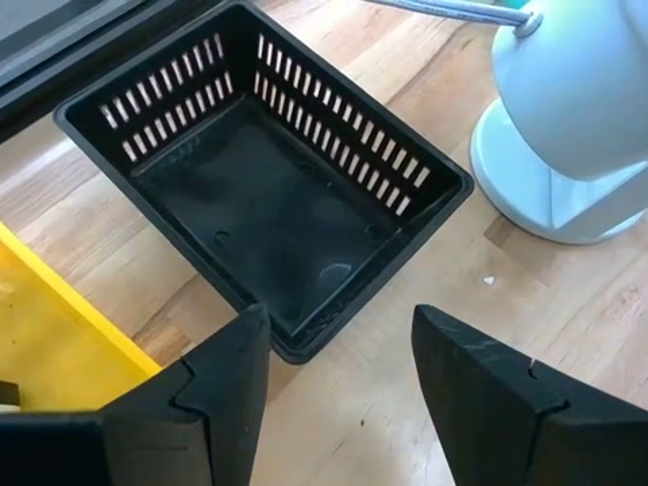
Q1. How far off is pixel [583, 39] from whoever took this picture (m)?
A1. 0.17 m.

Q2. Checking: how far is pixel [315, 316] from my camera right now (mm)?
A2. 215 mm.

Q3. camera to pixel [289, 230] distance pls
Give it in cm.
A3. 23 cm.

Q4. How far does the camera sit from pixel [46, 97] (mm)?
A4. 242 mm.

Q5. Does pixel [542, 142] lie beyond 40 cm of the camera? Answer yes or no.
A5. No.

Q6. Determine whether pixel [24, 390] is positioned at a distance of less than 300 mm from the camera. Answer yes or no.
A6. Yes.

